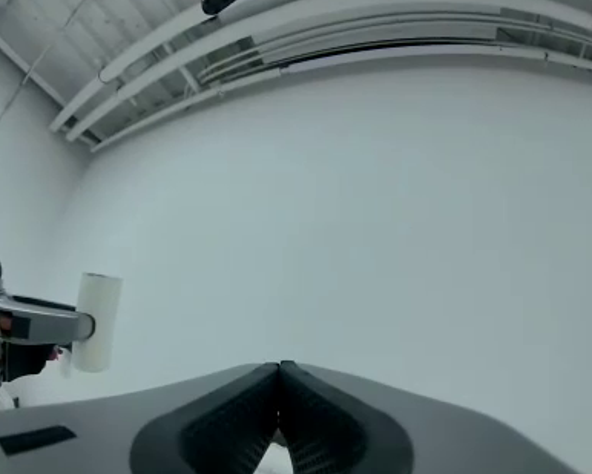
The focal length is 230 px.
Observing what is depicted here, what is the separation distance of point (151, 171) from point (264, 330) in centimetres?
107.8

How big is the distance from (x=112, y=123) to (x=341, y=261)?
2.377 m

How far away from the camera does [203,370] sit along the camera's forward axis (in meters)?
0.587

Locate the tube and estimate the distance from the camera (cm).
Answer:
(98,322), 17.4 cm

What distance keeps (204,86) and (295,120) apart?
0.695 meters

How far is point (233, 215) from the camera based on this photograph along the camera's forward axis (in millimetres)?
813

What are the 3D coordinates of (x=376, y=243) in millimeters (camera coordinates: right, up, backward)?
(224, -16, -628)

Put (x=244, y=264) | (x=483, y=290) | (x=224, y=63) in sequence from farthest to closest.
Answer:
(x=224, y=63) > (x=244, y=264) > (x=483, y=290)

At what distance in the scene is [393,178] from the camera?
69.8 centimetres

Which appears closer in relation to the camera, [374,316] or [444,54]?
[374,316]

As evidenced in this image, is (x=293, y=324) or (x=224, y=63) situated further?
(x=224, y=63)

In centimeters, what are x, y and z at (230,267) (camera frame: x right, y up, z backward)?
(-21.0, -9.9, -72.2)

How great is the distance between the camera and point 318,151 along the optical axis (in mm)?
835

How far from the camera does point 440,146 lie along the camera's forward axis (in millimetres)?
695

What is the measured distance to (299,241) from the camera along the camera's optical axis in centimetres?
69.6

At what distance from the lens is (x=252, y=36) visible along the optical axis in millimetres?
928

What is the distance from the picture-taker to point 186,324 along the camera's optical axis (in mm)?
670

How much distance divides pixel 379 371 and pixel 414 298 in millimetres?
198
